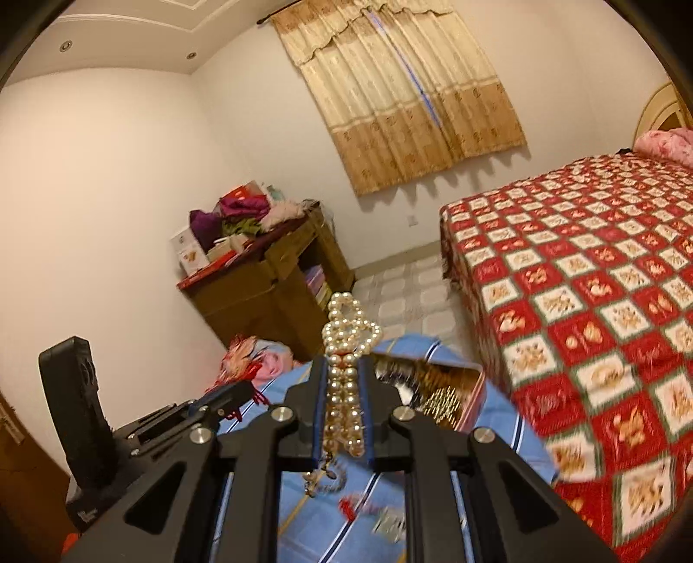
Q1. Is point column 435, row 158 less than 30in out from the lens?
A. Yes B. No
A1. B.

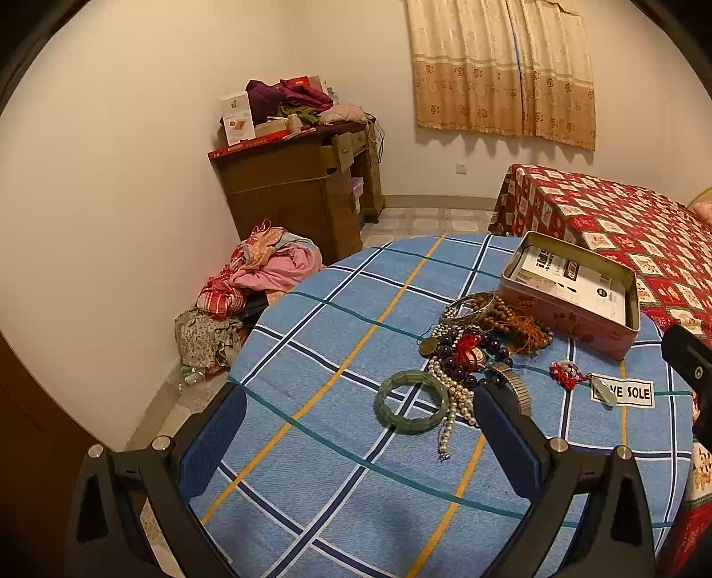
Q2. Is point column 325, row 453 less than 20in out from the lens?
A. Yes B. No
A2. A.

